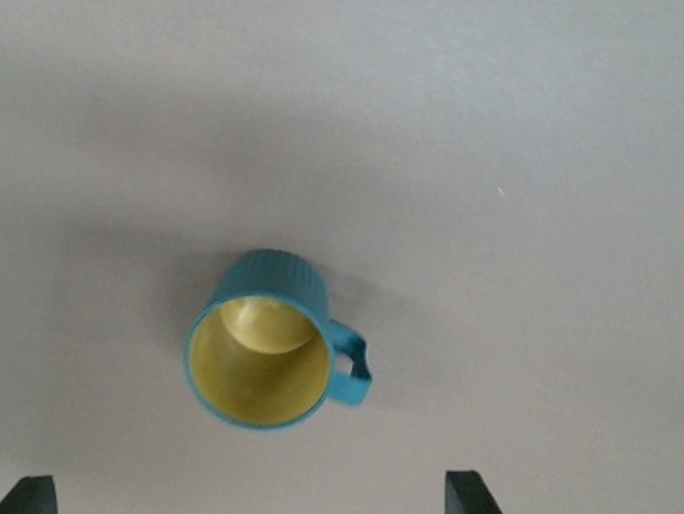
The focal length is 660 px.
the cup near [266, 361] z distance from camera ... 432 mm
camera range gap the spot at pixel [376, 497] over the spot at pixel [63, 188] ... 64 mm
camera depth of the spot at pixel [82, 157] ... 408 mm
the spot at pixel [422, 57] z-depth ... 394 mm
